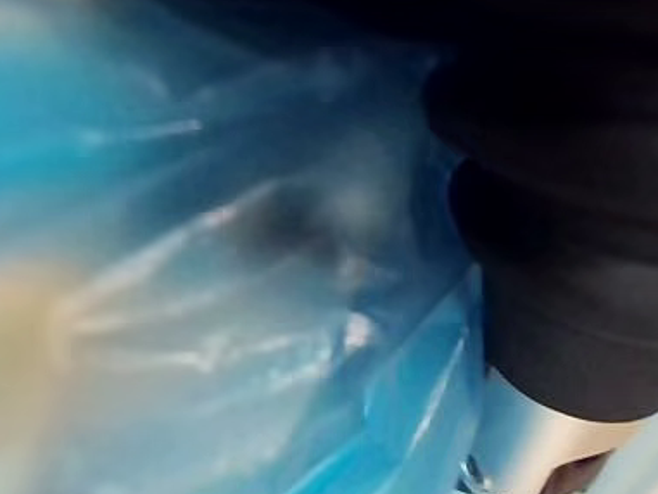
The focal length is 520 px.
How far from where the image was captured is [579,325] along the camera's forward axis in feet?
0.236

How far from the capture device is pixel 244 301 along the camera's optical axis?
3.90 inches

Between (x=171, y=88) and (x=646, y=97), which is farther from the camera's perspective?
(x=171, y=88)

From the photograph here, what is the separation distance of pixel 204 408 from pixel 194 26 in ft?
0.217

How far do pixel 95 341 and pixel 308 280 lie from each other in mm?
37

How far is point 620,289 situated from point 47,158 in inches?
3.51

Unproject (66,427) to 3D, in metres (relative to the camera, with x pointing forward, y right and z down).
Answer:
(0.093, -0.043, 0.030)

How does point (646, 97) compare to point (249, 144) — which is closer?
point (646, 97)

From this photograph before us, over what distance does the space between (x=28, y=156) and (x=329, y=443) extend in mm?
70

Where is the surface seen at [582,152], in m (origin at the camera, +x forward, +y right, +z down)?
(0.061, 0.031, -0.011)

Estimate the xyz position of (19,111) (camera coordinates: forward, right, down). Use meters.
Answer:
(0.091, -0.045, -0.020)

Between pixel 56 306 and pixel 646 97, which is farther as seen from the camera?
pixel 56 306

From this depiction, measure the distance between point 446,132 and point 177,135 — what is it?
5.0 centimetres

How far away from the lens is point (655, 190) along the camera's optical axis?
0.191 feet

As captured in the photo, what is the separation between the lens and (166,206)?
9.7 centimetres

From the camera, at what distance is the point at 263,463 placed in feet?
0.326

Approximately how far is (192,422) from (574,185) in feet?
0.251

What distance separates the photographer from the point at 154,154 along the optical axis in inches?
3.83

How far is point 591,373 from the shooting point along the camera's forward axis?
0.251 ft

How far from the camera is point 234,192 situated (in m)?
0.100

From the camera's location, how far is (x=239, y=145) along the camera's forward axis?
10.1cm
